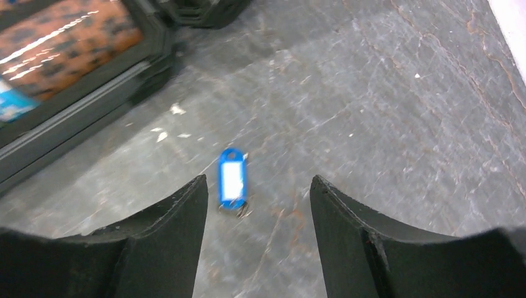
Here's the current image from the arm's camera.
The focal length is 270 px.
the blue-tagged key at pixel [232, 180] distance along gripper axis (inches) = 1.4
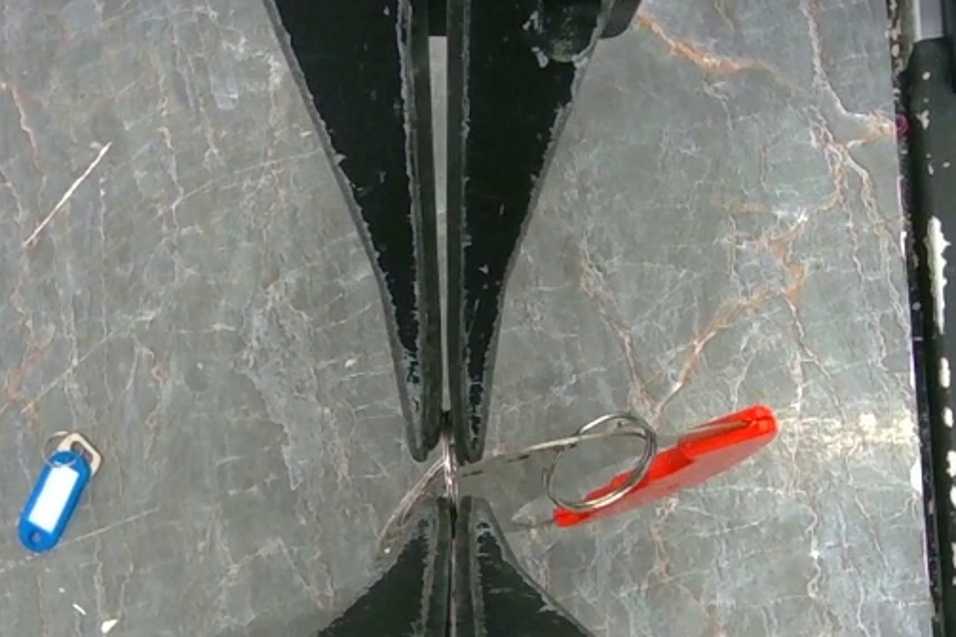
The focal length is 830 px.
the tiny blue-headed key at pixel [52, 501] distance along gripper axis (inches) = 5.0
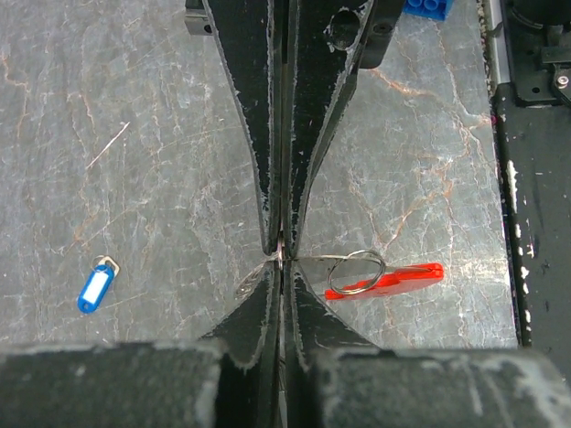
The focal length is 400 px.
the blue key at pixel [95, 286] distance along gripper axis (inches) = 4.4
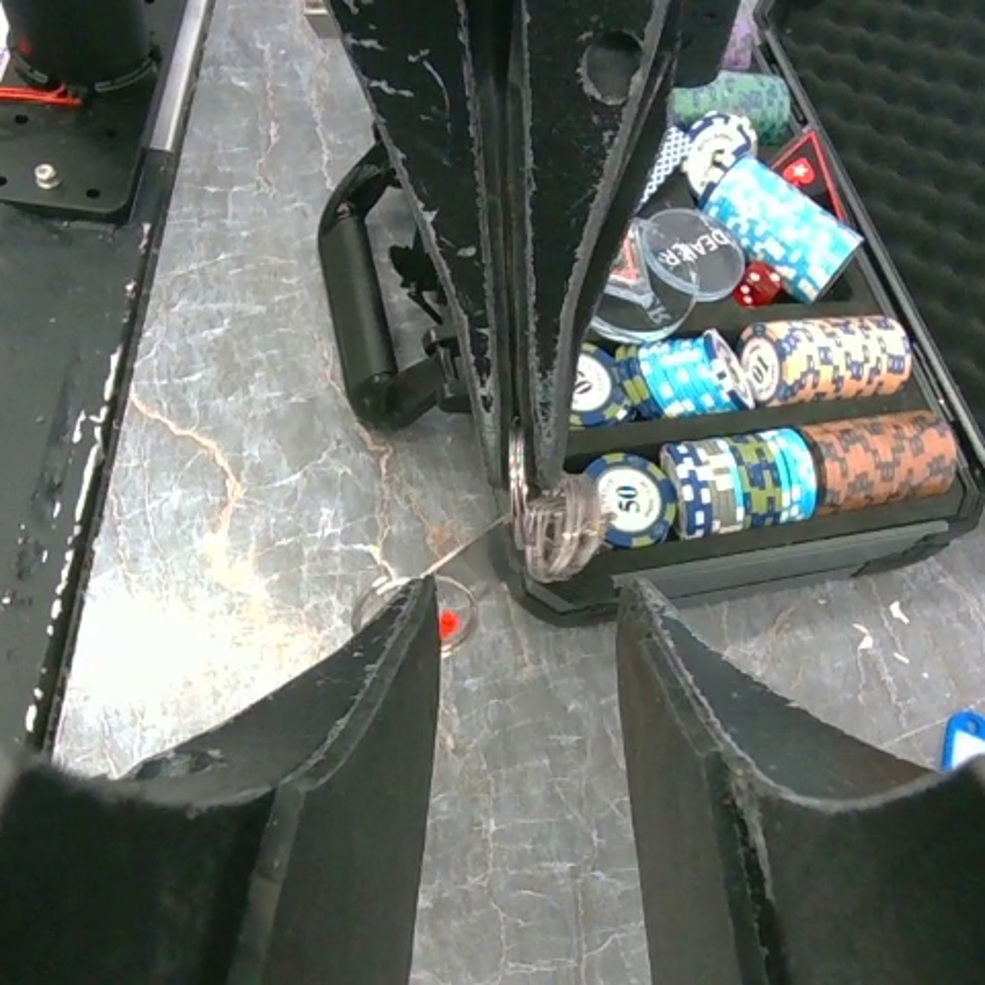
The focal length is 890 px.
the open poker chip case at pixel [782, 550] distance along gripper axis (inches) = 4.8
